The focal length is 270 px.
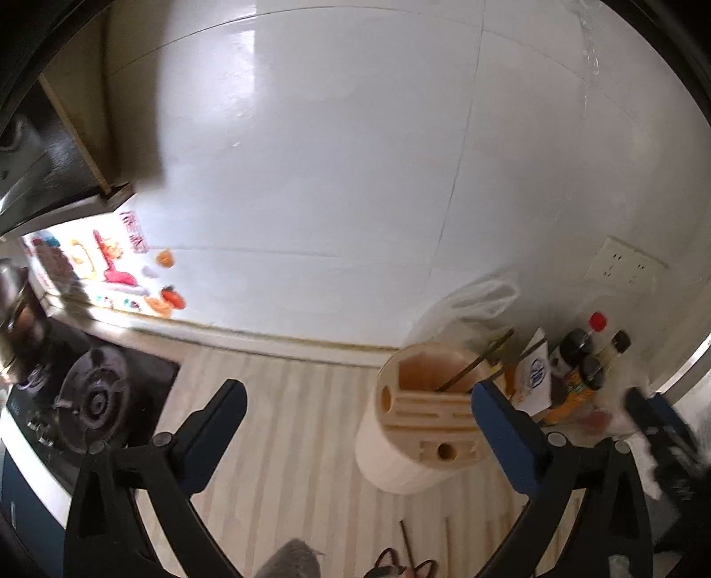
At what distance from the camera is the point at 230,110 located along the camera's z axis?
0.207m

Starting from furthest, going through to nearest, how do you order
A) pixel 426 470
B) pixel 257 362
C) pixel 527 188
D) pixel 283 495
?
pixel 257 362 → pixel 283 495 → pixel 527 188 → pixel 426 470

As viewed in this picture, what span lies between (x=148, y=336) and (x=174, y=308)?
0.146 m

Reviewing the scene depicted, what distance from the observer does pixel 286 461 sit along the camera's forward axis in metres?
0.352

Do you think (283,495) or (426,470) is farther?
(283,495)

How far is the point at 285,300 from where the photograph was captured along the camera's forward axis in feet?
1.310

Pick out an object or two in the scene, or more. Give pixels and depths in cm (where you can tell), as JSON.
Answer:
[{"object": "plastic bag", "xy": [471, 303], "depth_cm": 36.8}, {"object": "brown chopstick", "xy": [475, 364], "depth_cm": 26.6}, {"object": "beige round utensil holder", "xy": [413, 449], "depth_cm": 20.4}, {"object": "blue-and-white carton", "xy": [536, 378], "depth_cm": 30.3}, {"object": "gas stove", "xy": [93, 400]}]

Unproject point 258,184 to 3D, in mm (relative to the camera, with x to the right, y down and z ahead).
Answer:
(-111, -130, 270)

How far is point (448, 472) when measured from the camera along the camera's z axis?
193 millimetres

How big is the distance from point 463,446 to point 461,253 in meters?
0.221

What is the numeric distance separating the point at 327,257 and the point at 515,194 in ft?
0.788

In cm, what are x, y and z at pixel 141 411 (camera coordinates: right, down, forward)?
(-39.9, 20.4, 35.1)

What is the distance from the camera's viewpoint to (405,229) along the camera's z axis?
302mm

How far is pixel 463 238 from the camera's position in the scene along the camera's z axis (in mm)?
301

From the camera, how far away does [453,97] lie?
0.190 meters

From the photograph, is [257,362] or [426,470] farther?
[257,362]

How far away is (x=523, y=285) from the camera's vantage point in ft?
1.113

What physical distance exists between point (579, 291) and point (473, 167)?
28.3 cm
